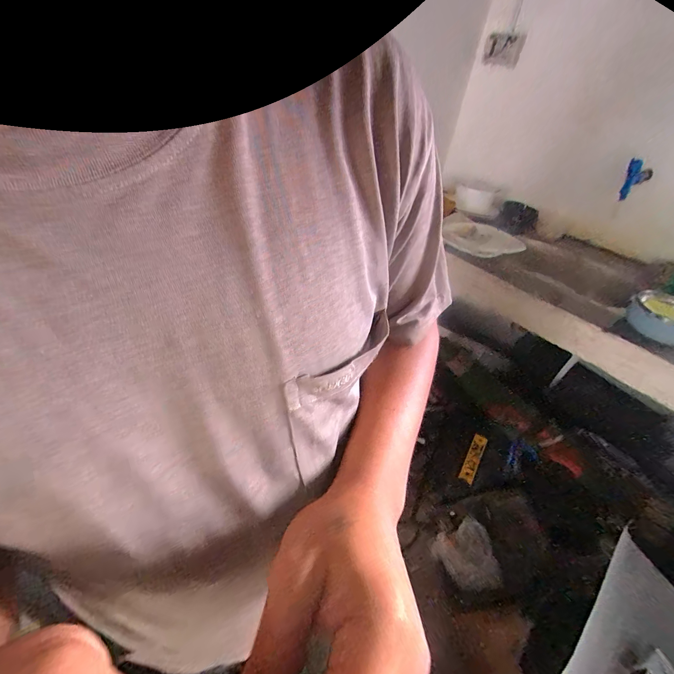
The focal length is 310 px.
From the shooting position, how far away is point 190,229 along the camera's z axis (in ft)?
0.445

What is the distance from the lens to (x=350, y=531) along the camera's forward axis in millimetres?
159

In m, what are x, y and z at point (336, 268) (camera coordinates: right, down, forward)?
(0.000, -0.038, 0.171)

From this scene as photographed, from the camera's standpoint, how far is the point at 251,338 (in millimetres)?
151

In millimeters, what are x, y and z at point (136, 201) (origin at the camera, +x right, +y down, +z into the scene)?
(-82, -55, 126)

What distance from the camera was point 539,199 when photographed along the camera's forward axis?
1052 millimetres

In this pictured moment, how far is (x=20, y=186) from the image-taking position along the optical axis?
11.0 cm

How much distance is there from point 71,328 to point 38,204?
0.047 m

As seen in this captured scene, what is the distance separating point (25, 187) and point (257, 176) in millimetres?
86

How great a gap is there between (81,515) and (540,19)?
1473 mm

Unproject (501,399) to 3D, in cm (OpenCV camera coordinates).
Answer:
(69.8, 26.7, 130.1)

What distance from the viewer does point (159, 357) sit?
0.140 m

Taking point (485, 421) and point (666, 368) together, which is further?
point (485, 421)

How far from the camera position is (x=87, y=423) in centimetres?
13.4

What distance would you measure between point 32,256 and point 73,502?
0.359ft

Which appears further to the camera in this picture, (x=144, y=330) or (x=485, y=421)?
(x=485, y=421)

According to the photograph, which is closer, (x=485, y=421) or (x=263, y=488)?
(x=263, y=488)

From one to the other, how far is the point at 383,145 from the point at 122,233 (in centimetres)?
14.1

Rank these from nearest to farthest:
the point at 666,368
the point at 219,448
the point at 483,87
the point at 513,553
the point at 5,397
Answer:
the point at 5,397, the point at 219,448, the point at 666,368, the point at 513,553, the point at 483,87

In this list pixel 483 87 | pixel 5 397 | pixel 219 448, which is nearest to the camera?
pixel 5 397

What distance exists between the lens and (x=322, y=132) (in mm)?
163

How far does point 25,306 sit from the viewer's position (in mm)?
119
